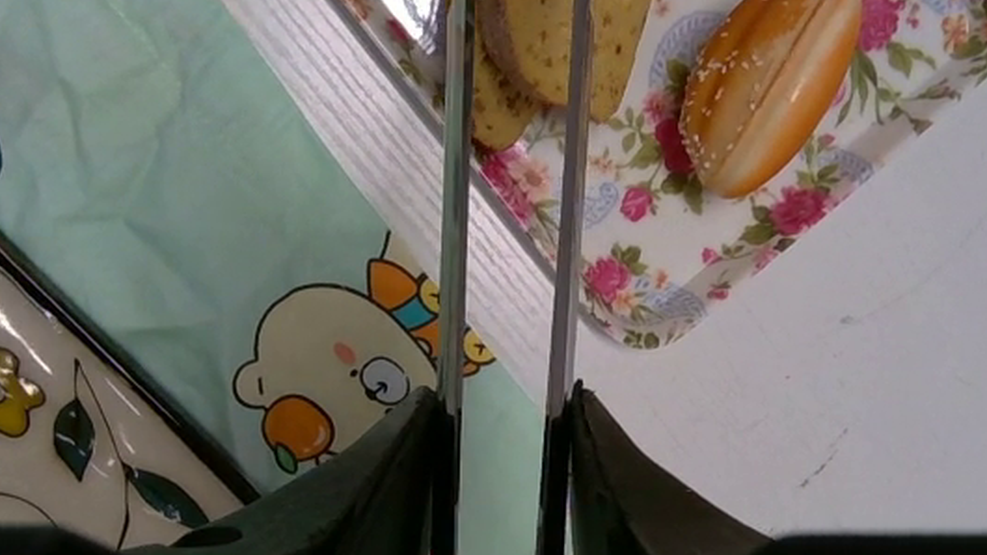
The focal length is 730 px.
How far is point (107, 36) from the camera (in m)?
0.23
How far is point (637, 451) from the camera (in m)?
0.11
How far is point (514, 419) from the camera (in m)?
0.29
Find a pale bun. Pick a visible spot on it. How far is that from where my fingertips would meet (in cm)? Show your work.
Where the fingertips would meet: pixel (504, 403), depth: about 14.9 cm
Pale bun: pixel (768, 77), depth: about 23.3 cm
Ahead = object depth - fingertip depth = 23.3 - 14.9 = 8.4 cm
Right of the fingertips: about 8.1 cm
Down from the fingertips: about -9.5 cm
Distance = sqrt(ahead^2 + right^2 + down^2) = sqrt(8.4^2 + 8.1^2 + (-9.5)^2) = 15.0 cm
